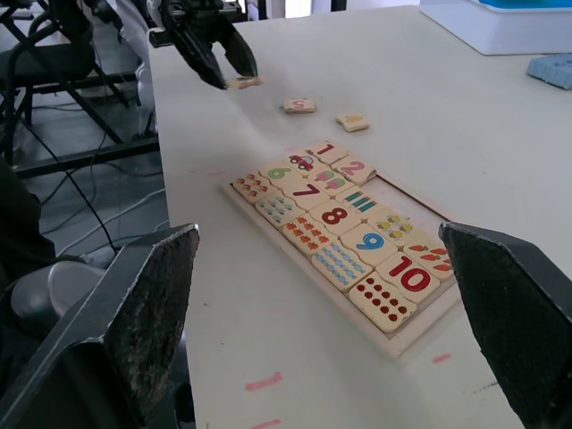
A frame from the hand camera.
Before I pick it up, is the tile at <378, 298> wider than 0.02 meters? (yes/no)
yes
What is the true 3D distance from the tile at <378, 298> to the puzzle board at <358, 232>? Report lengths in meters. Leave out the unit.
0.058
